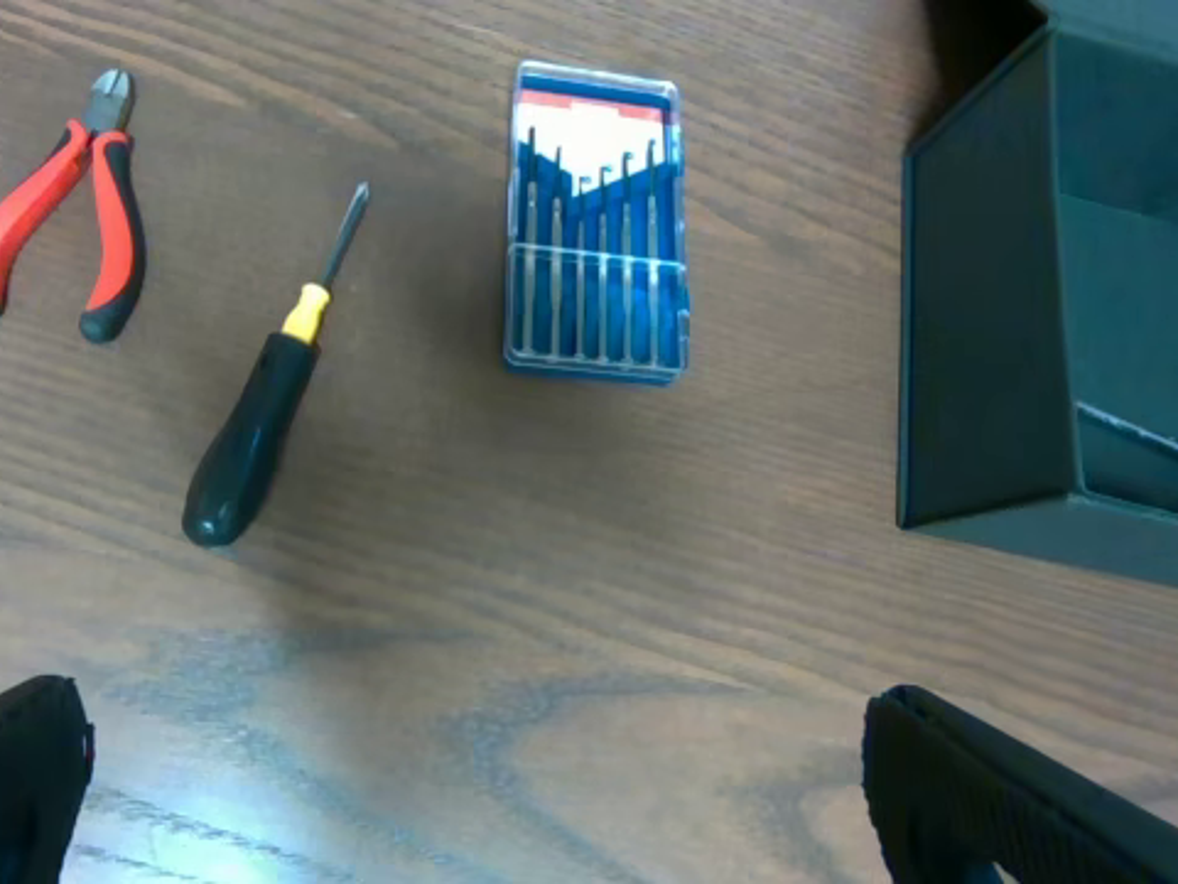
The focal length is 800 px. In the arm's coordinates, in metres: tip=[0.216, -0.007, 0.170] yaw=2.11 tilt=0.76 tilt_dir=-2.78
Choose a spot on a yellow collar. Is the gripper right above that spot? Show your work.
Yellow collar: pixel (307, 313)
Where the gripper would land: (382, 692)
Offset right in the picture ≈ -0.034 m
Offset up in the picture ≈ 0.129 m
Picture right, in the arm's axes = (cos(yaw), sin(yaw)) = (cos(2.11), sin(2.11)) = (-0.513, 0.858)
Picture up, in the arm's axes = (-sin(yaw), cos(yaw)) = (-0.858, -0.513)
Move = offset right · picture right + offset up · picture up = -0.034 · (-0.513, 0.858) + 0.129 · (-0.858, -0.513) = (-0.093, -0.095) m
Goal = tip + move = (0.216, -0.007) + (-0.093, -0.095) = (0.123, -0.102) m
Length of the move = √((-0.093)² + (-0.095)²) = 0.133 m
Lined up (within 0.02 m)? 0.133 ≥ 0.02, so no
